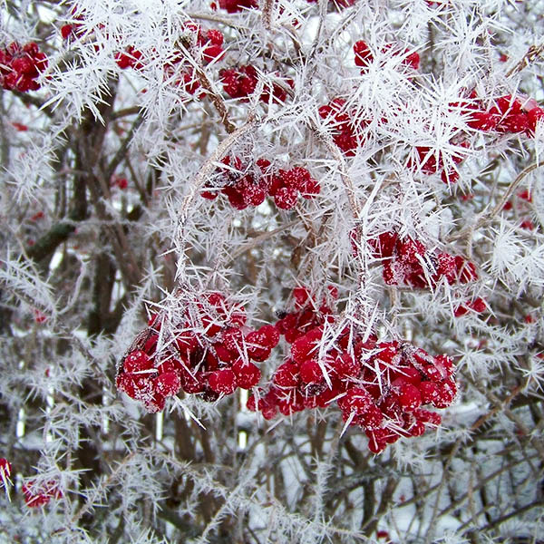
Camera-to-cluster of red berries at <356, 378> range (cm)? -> approx. 30.0 cm
